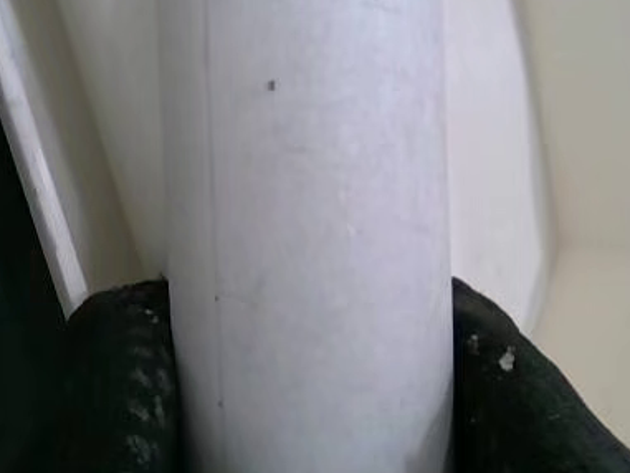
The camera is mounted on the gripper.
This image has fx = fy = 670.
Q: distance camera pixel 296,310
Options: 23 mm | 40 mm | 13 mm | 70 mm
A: 70 mm
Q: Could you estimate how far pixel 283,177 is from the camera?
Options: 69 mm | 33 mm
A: 69 mm
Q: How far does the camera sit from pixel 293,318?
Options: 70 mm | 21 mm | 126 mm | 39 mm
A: 70 mm
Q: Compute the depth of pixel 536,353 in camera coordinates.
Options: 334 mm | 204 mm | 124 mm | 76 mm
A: 76 mm
